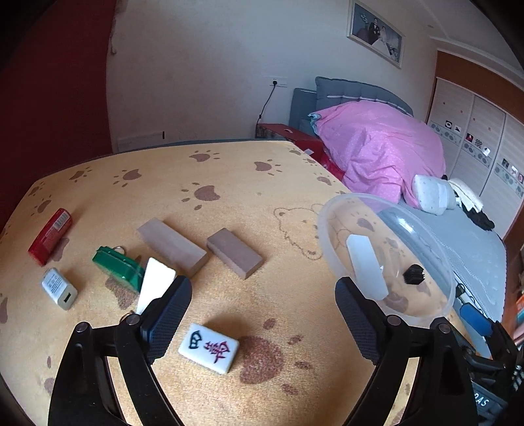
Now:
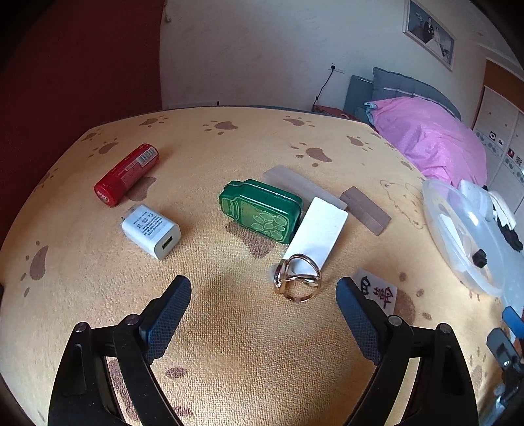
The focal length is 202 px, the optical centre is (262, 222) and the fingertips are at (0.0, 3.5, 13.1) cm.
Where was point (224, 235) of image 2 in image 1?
[103, 290]
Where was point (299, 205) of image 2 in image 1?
[134, 270]
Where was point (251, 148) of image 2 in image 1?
[144, 198]
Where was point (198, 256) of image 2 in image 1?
[87, 307]
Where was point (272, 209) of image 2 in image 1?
[117, 274]
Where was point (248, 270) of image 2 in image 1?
[115, 319]
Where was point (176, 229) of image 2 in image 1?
[70, 287]
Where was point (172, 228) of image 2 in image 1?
[67, 287]
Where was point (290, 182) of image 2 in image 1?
[157, 236]
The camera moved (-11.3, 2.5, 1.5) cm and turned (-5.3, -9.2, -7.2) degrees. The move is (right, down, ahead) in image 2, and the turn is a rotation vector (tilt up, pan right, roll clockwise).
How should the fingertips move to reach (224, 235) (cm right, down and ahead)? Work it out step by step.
Same point in image 1: (103, 290)
Lens distortion: too large to triangulate
Depth ≈ 16.8 cm
Right of the camera = (x − centre x) × depth / focal length = (224 − 262) × 16.8 / 202 = -3.2 cm
Down from the camera = (y − centre y) × depth / focal length = (235 − 222) × 16.8 / 202 = 1.1 cm
Offset = (right, down, depth) − fingertips = (-3.2, 1.1, 16.8) − (0.0, 3.5, 13.1) = (-3.2, -2.4, 3.7) cm
Would closing now pinch that exact spot? no
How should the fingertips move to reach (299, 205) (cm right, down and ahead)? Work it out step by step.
Same point in image 1: (134, 270)
Lens distortion: too large to triangulate
Depth ≈ 14.4 cm
Right of the camera = (x − centre x) × depth / focal length = (299 − 262) × 14.4 / 202 = 2.6 cm
Down from the camera = (y − centre y) × depth / focal length = (205 − 222) × 14.4 / 202 = -1.2 cm
Offset = (right, down, depth) − fingertips = (2.6, -1.2, 14.4) − (0.0, 3.5, 13.1) = (2.6, -4.7, 1.3) cm
Would closing now pinch that exact spot? no
